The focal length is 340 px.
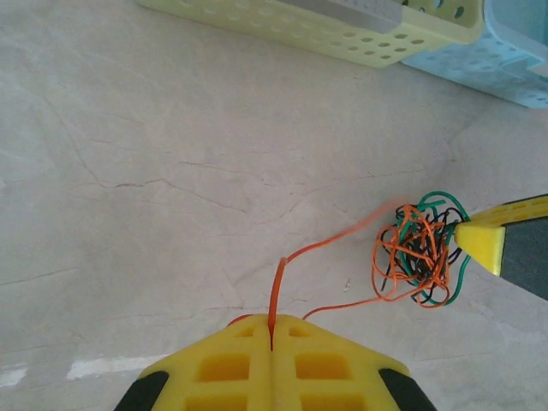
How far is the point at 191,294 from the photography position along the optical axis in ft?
0.724

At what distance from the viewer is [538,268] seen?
0.201m

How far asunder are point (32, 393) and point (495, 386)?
15.85 inches

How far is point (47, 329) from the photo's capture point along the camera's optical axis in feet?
0.621

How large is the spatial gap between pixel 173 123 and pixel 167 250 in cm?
8.1

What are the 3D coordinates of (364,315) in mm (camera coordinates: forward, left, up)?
(275, -78, -89)

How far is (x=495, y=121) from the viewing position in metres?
0.333

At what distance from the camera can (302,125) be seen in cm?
25.1

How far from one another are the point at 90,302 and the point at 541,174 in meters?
0.446

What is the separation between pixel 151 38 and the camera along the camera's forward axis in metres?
0.208

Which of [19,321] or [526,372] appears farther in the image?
[526,372]

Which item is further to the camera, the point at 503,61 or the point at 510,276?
the point at 503,61

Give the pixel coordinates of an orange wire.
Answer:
(276, 287)

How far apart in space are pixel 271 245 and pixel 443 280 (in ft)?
0.439

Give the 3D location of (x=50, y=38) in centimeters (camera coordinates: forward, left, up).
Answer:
(18.8, 12.3, 9.5)

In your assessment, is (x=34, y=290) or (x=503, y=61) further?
(x=503, y=61)

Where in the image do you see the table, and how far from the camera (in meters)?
(128, 170), 0.205 meters

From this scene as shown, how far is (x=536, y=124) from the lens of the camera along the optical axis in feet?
1.177

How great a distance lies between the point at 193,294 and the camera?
0.726 ft
